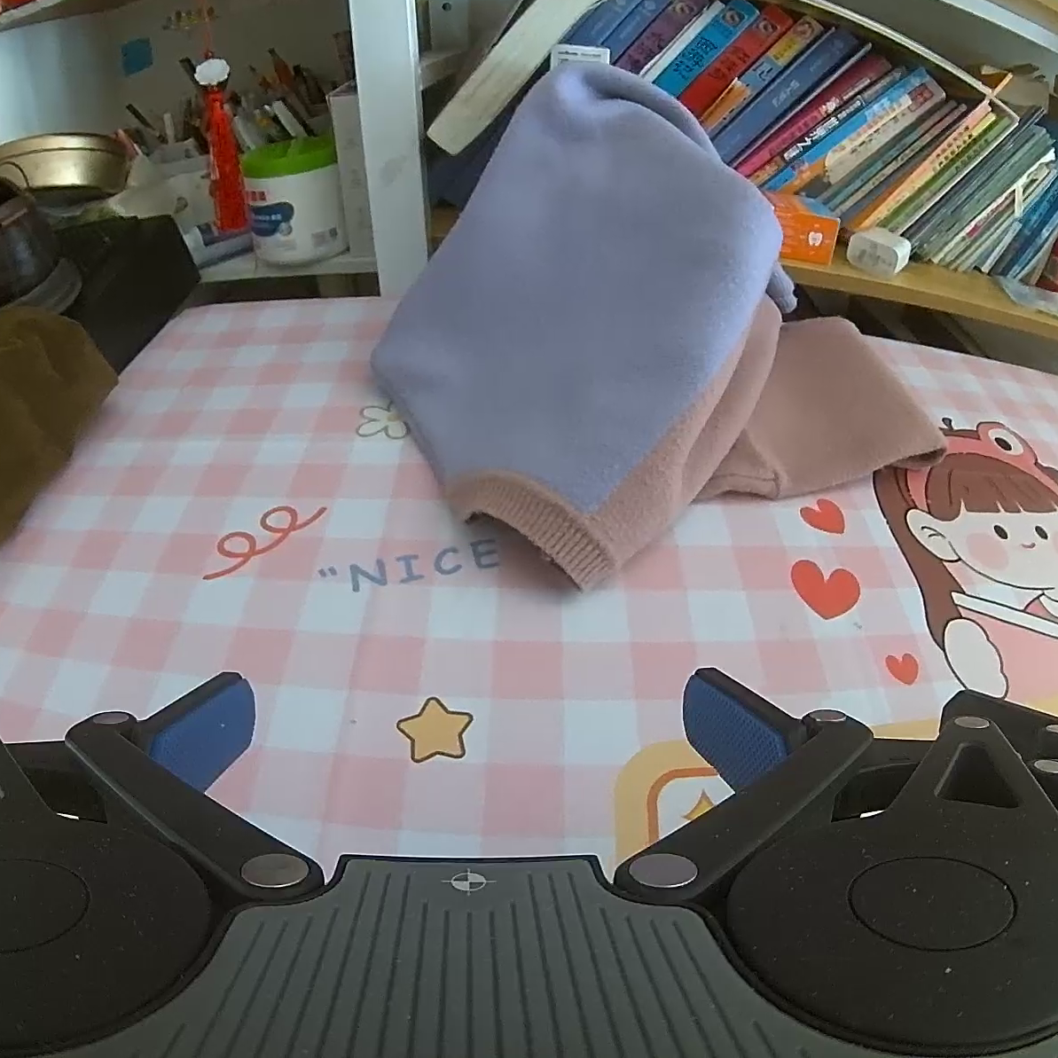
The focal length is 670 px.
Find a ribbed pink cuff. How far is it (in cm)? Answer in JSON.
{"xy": [541, 536], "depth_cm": 24.9}
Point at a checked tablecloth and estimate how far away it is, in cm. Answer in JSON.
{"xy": [293, 615], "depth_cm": 25.8}
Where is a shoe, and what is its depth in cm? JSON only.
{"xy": [0, 243], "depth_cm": 32.1}
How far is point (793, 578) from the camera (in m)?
0.262
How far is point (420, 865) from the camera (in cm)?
6.1
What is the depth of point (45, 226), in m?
0.350
